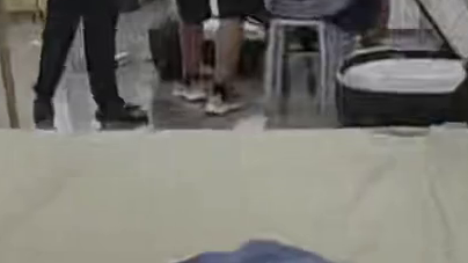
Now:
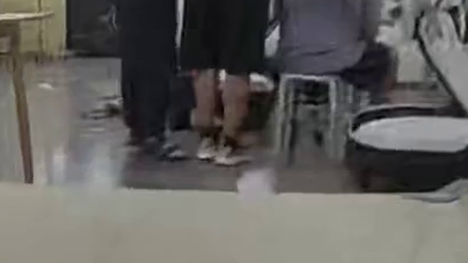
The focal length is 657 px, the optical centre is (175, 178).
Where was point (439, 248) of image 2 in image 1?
[397, 179]
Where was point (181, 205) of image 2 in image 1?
[143, 142]
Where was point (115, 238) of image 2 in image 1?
[73, 175]
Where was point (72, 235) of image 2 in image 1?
[22, 176]
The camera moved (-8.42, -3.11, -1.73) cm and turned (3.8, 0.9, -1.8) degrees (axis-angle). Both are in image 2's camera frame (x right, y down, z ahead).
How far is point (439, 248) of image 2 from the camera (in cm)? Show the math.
Match in image 1: (397, 179)
Lens distortion: too large to triangulate
Depth ~ 86.7 cm
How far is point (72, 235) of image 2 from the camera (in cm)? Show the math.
Match in image 1: (22, 176)
Lens distortion: small
With the camera's turn undone = (22, 176) rotated by (-3.8, -0.9, 1.8) degrees = (10, 215)
Shift in x = 10 - 72 = -62 px
Pixels from centre = 10 - 175 = -165 px
Depth = (focal length * move right - pixels from centre * move ahead) / shift = (657 * (-8.42) - (-165) * (-1.73)) / (-62) = (-5531.94 - 285.45) / (-62) = -5817.39 / (-62) = 93.8 cm
